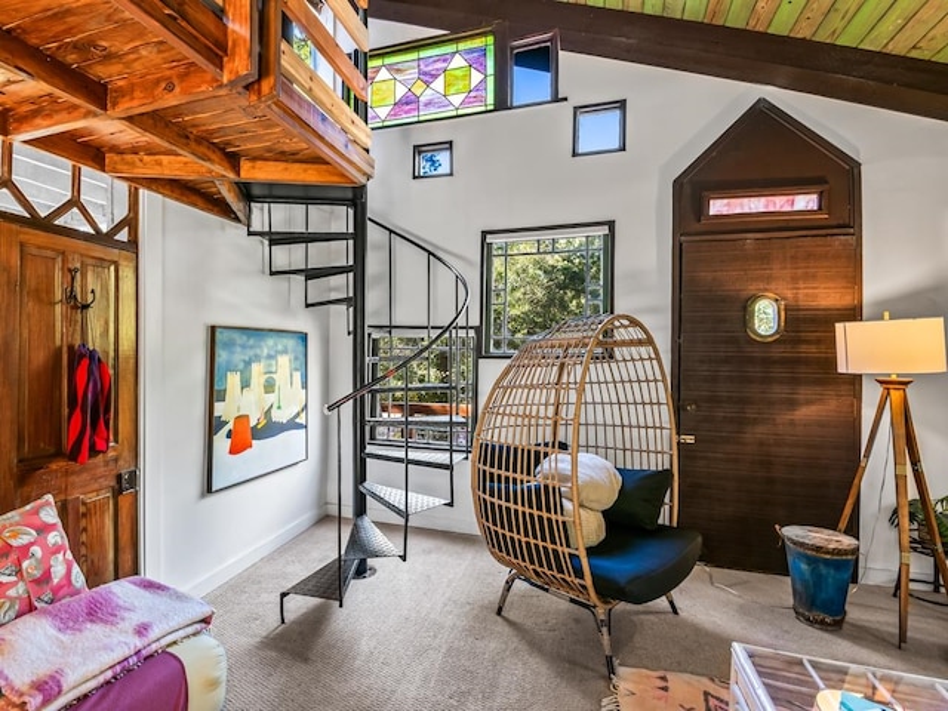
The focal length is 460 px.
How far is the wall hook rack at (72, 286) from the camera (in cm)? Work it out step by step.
Edges: (79, 268), (79, 311)
Physical size ≈ 20.4 cm
Apparent size = 311 - 268 = 43 px
Depth = focal length × physical size / apparent size = 460 × 20.4 / 43 = 218.2 cm
